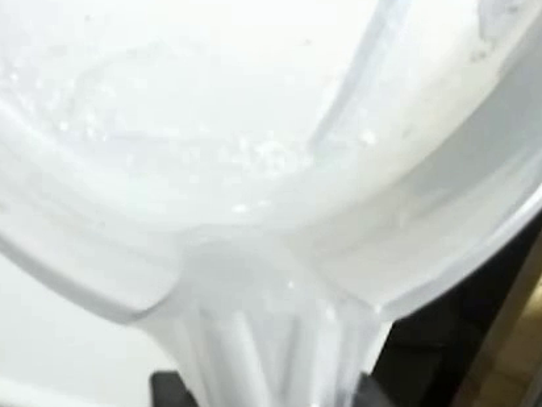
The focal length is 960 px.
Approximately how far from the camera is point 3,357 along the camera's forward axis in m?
0.551

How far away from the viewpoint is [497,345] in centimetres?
75.9

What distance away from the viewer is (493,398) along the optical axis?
0.759 metres

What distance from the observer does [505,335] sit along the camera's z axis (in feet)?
2.477
